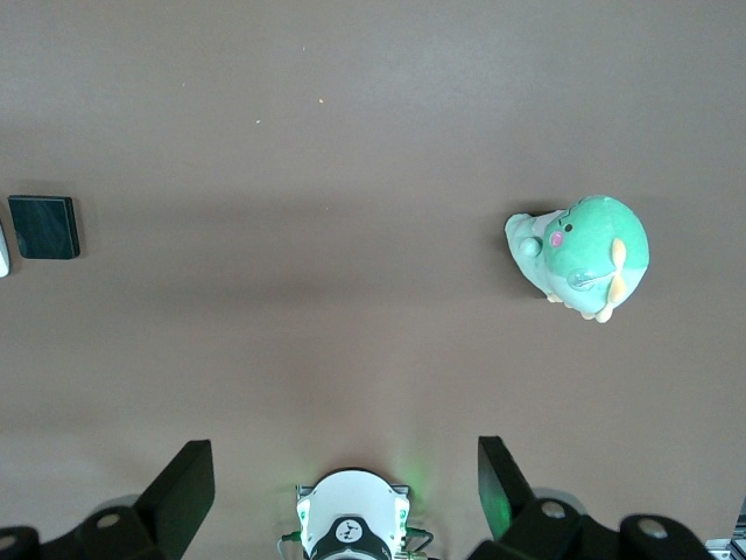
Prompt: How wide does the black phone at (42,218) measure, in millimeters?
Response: Looks like 78 mm.

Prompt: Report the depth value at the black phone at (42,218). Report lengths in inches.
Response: Estimated at 23.0 in.

